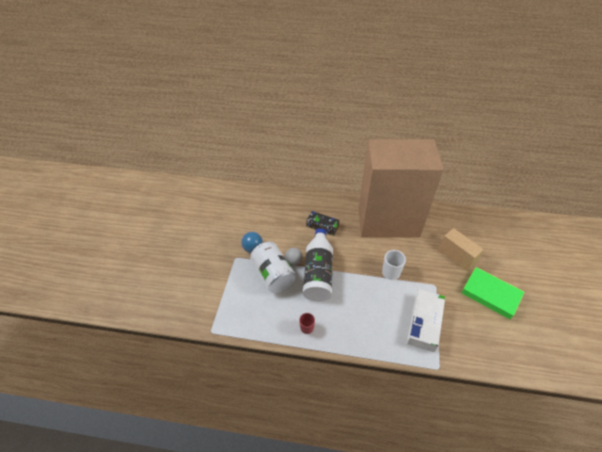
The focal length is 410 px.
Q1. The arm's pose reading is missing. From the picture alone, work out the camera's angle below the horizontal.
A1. around 51 deg

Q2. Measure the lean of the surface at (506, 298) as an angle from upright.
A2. around 90 deg

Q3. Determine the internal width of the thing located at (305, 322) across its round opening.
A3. around 0.034 meters

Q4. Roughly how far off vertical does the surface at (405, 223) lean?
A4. around 0 deg

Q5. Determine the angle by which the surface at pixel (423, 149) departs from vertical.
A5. around 90 deg

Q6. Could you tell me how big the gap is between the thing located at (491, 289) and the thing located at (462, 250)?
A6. around 0.011 meters

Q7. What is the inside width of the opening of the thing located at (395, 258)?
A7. around 0.046 meters

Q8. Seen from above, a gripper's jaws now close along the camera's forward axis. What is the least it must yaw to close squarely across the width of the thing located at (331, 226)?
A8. around 24 deg

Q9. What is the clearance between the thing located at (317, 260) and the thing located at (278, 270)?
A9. around 0.020 meters

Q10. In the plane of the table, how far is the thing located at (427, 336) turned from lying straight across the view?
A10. around 71 deg

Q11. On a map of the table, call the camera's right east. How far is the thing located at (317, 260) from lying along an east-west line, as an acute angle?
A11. around 86 deg

